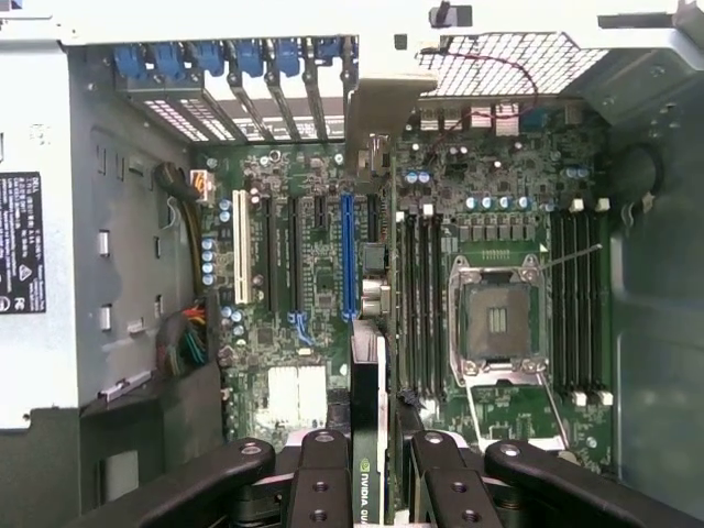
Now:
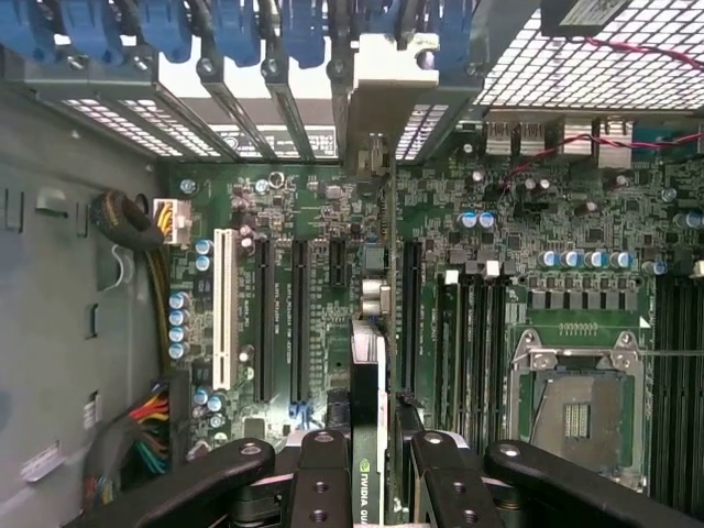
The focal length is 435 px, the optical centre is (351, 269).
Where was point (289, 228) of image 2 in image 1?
[285, 189]
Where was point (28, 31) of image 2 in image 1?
[135, 62]
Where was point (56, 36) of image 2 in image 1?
[146, 64]
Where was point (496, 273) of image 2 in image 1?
[430, 213]
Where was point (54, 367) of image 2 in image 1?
[139, 270]
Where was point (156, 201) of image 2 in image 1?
[192, 172]
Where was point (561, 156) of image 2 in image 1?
[472, 129]
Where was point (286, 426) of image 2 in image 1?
[288, 331]
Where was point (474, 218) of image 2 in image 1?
[415, 176]
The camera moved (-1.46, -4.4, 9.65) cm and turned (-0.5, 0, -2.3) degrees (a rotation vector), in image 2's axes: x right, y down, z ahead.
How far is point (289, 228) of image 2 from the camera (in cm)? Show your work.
Same point in image 1: (285, 189)
Lens distortion: small
Without the rotation = (285, 189) rotated by (0.5, 0, 2.3) degrees = (288, 182)
Disparity in y = 182 - 228 = -46 px
Pixels from centre = 182 - 269 = -87 px
Depth = (focal length · move down - pixels from centre · move ahead) / disparity = (435 · (-4.4) - (-87) · 9.65) / (-46) = (-1914 - (-839.55)) / (-46) = -1074.45 / (-46) = 23.4 cm
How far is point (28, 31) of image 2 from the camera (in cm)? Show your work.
Same point in image 1: (135, 62)
Lens distortion: small
Without the rotation = (135, 62) rotated by (0.5, 0, 2.3) degrees = (143, 49)
Disparity in x = 143 - 28 = 115 px
Pixels from centre = 143 - 351 = -208 px
Depth = (focal length · move right - pixels from centre · move ahead) / disparity = (435 · (-1.46) - (-208) · 9.65) / 115 = (-635.1 - (-2007.2)) / 115 = 1372.1 / 115 = 11.9 cm
